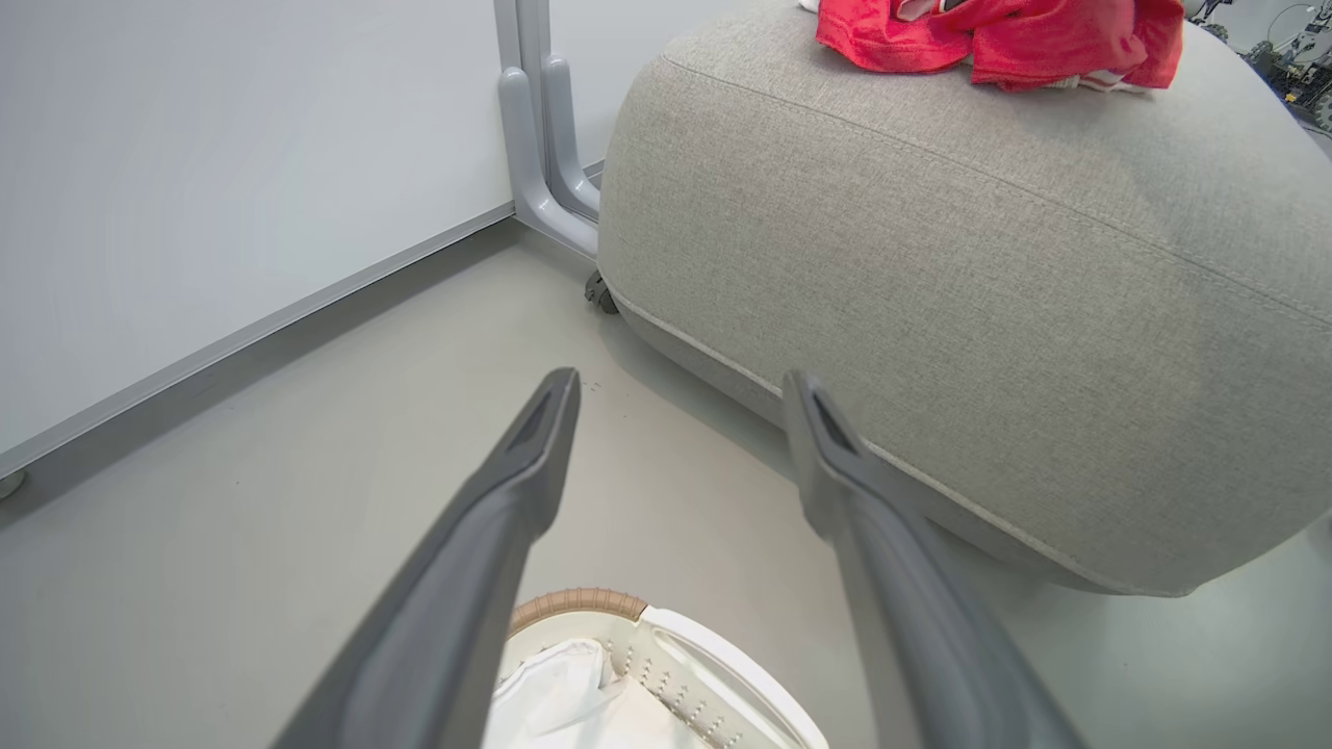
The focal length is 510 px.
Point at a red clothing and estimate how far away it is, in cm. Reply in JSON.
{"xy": [1033, 43], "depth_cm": 29.5}
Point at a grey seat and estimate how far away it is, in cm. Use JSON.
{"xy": [1033, 261], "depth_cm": 28.6}
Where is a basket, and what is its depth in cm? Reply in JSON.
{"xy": [719, 693], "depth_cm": 26.8}
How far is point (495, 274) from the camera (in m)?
0.671
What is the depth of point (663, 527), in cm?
46.2
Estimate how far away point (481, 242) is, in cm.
70.6
